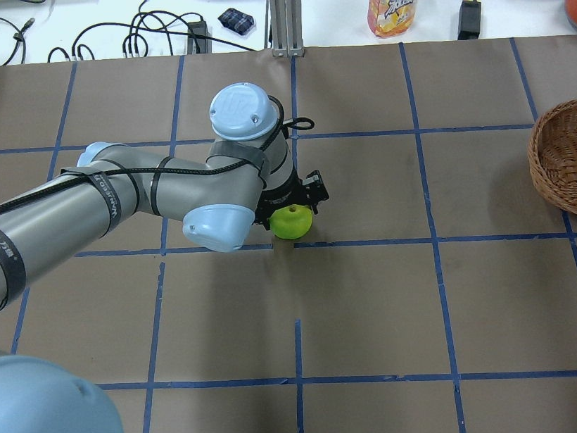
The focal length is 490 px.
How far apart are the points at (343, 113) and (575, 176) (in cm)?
44.8
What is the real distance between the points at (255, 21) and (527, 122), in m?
0.69
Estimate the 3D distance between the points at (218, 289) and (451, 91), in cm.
61.8
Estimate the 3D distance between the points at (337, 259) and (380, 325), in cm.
13.8
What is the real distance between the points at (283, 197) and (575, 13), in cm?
92.1
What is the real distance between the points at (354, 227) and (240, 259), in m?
0.22
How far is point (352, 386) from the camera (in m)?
0.78
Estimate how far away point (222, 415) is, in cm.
77.0
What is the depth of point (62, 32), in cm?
124.5
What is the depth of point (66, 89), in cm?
107.1
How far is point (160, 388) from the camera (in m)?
0.80
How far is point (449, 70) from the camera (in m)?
1.03
